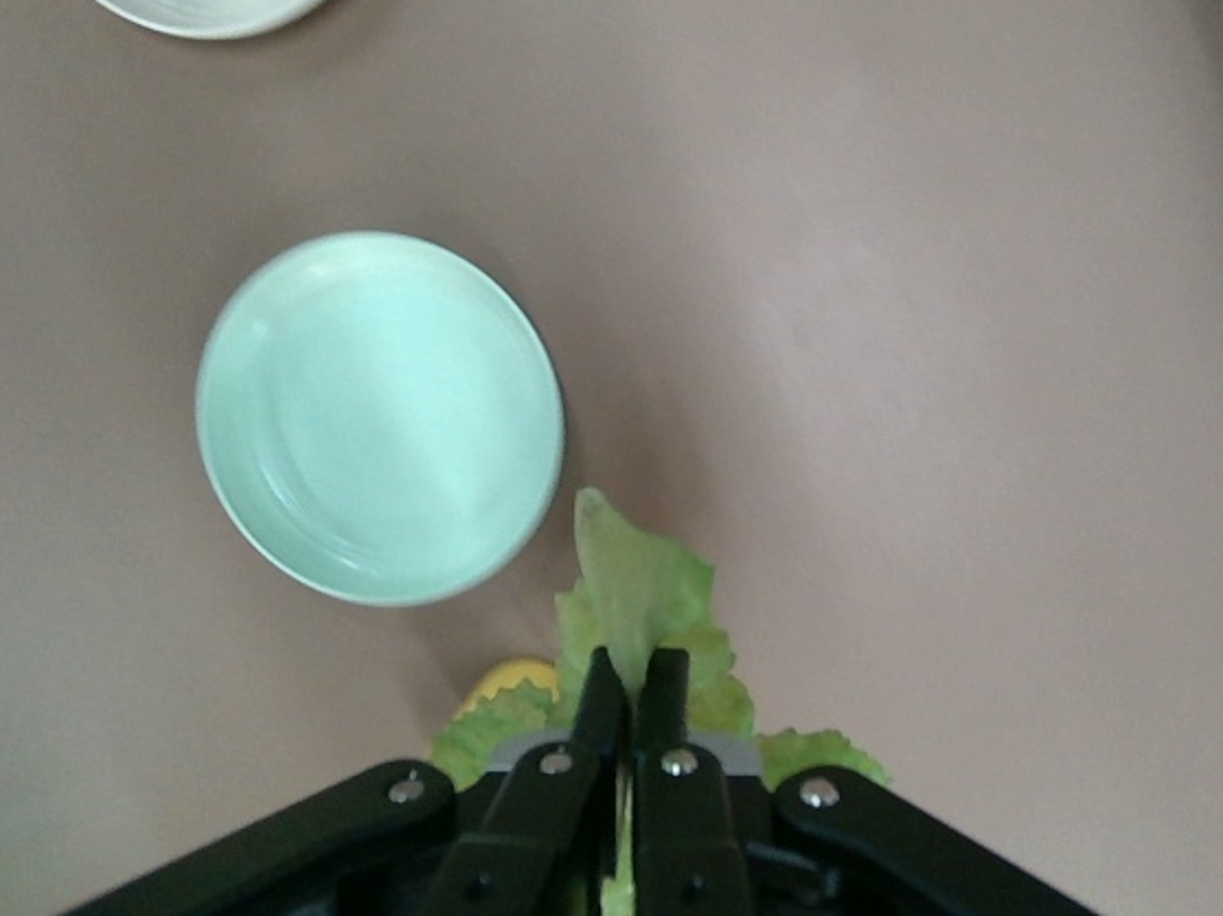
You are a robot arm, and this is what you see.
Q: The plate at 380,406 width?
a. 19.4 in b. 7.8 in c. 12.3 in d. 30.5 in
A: b.
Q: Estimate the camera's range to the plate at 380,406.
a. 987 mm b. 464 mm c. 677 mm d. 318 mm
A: b.
